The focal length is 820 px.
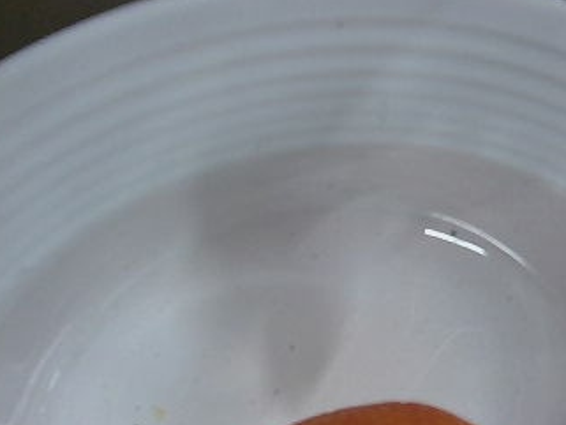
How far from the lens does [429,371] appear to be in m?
0.185

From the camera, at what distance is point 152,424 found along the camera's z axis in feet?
0.586

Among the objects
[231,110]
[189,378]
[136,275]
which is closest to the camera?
[231,110]

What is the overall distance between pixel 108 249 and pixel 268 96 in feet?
0.131

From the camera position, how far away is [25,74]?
0.119m

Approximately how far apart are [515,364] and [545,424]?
20 millimetres

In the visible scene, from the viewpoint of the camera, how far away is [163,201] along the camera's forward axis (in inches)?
5.46

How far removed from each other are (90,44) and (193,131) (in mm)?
20

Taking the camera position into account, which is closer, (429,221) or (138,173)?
(138,173)

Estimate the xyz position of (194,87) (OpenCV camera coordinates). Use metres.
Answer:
(-0.013, -0.019, 0.125)

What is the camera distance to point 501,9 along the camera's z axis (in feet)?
0.413

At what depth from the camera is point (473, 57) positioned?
0.428 ft

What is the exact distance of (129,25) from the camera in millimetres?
118

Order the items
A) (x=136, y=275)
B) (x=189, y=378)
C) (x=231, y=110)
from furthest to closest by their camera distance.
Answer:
1. (x=189, y=378)
2. (x=136, y=275)
3. (x=231, y=110)

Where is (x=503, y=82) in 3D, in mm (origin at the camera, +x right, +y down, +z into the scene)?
(36, -21, 134)

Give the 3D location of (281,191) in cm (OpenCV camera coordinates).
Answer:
(0.0, -0.4, 14.7)

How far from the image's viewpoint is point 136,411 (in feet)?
0.577

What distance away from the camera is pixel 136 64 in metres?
0.121

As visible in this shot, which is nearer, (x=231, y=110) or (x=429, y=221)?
(x=231, y=110)

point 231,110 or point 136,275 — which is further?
point 136,275

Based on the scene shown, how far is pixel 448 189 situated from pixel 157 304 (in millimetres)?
61

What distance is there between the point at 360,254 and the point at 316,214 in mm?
17

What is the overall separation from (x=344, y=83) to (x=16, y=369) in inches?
3.21
